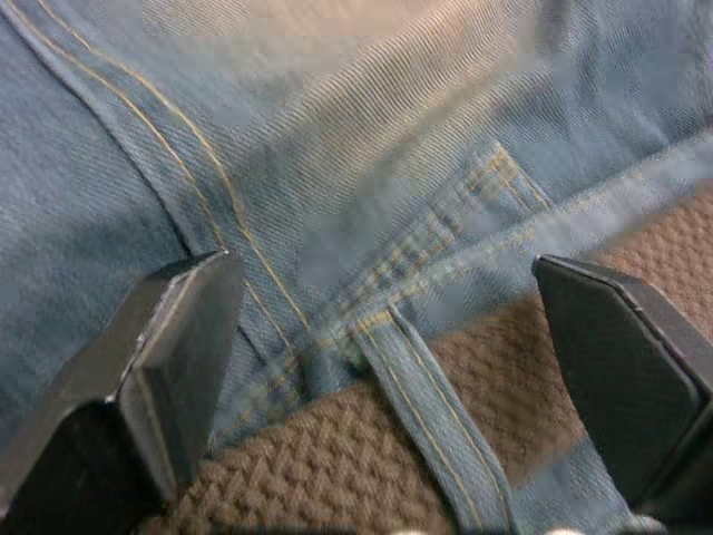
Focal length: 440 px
- I want to know how far the denim shorts at <368, 133> is from the camera.
- 0.124m
- Please report the distance between the lens and the spot at <536, 171>.
- 0.134m
- Tell me if the spot at <348, 62> is nearer to the camera than 0.3m. (Y/N)
- Y
